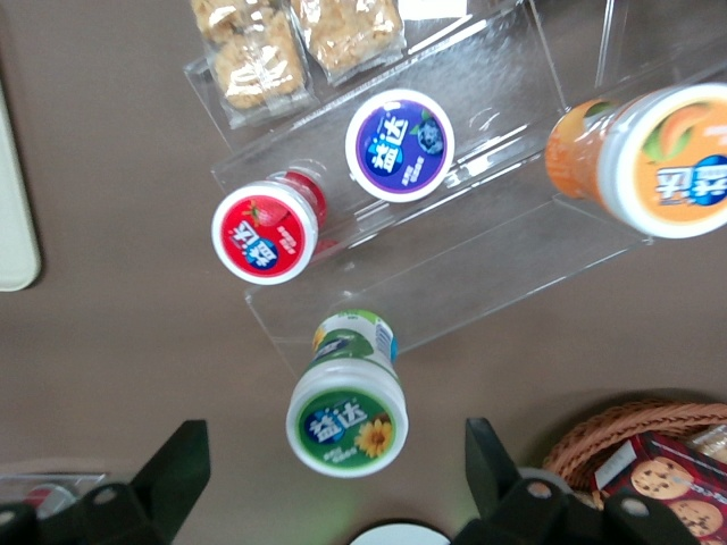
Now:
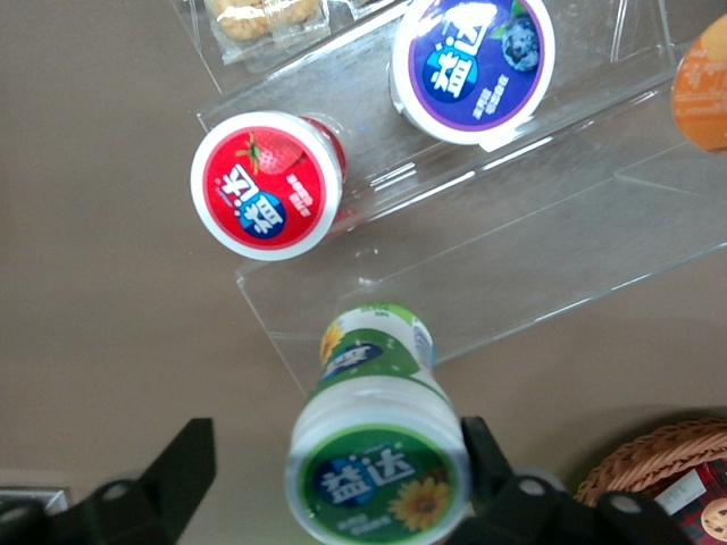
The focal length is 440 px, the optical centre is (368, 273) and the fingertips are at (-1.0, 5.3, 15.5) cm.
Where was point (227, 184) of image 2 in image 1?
[237, 234]
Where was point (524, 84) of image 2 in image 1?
[434, 162]
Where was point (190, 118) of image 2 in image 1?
[205, 166]
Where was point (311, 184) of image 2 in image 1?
[295, 232]
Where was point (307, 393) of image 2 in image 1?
[298, 376]
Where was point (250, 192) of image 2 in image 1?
[253, 238]
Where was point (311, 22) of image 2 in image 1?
[297, 93]
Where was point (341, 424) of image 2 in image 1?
[318, 389]
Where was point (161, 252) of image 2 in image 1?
[183, 273]
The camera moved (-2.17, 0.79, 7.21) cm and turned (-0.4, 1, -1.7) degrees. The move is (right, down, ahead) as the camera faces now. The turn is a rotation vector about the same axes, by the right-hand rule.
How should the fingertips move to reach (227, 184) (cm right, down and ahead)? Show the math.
Match in image 1: (237, 234)
Lens distortion: small
With the camera's turn undone = (237, 234) rotated by (0.4, -1, 1.7) degrees = (230, 227)
Parallax in y = 227 - 184 = 43 px
Pixels from centre = 227 - 273 = -46 px
Depth = (focal length × move down - pixels from centre × move ahead) / parallax = (440 × 0.79 - (-46) × 7.21) / 43 = (347.6 - (-331.66)) / 43 = 679.26 / 43 = 15.8 cm
Right of the camera = (x - centre x) × depth / focal length = (227 - 368) × 15.8 / 440 = -5.1 cm
Down from the camera = (y - centre y) × depth / focal length = (184 - 273) × 15.8 / 440 = -3.2 cm
From the fingertips = (right, down, depth) - fingertips = (-5.1, -3.2, 15.8) - (-1.0, 5.3, 15.5) = (-4.1, -8.5, 0.3) cm
If I closed now, would that point be between the fingertips? no
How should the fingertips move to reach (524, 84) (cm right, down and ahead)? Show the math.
Match in image 1: (434, 162)
Lens distortion: small
With the camera's turn undone = (434, 162) rotated by (0.4, -1, 1.7) degrees = (430, 161)
Parallax in x = 430 - 524 = -94 px
Pixels from centre = 430 - 368 = 62 px
Depth = (focal length × move right - pixels from centre × move ahead) / parallax = (440 × (-2.17) - 62 × 7.21) / (-94) = (-954.8 - 447.02) / (-94) = -1401.82 / (-94) = 14.9 cm
Right of the camera = (x - centre x) × depth / focal length = (524 - 368) × 14.9 / 440 = 5.3 cm
Down from the camera = (y - centre y) × depth / focal length = (84 - 273) × 14.9 / 440 = -6.4 cm
From the fingertips = (right, down, depth) - fingertips = (5.3, -6.4, 14.9) - (-1.0, 5.3, 15.5) = (6.3, -11.7, -0.6) cm
If I closed now, would that point be between the fingertips? no
